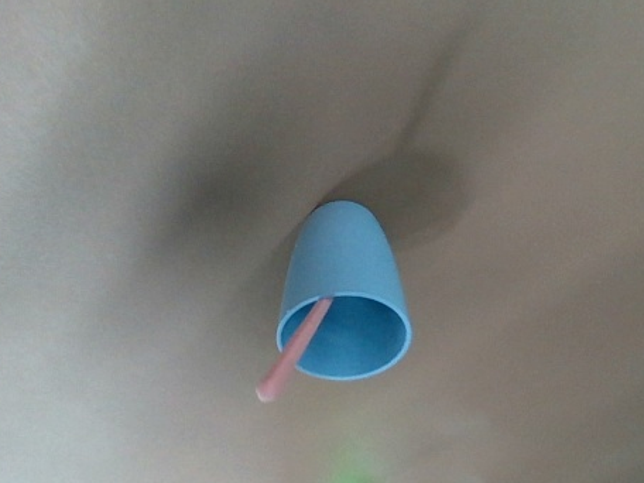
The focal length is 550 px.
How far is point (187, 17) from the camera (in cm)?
28.3
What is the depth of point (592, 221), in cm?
39.3
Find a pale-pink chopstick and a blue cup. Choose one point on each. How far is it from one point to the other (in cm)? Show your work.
Pale-pink chopstick: at (273, 383), depth ~ 27.6 cm
Blue cup: at (342, 260), depth ~ 31.4 cm
Difference in the image plane ~ 7.3 cm
Depth difference = 31.4 - 27.6 = 3.8 cm
Total distance = sqrt(difference in the image plane**2 + depth difference**2) = sqrt(7.3**2 + 3.8**2) = 8.2 cm
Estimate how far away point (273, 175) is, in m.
0.35
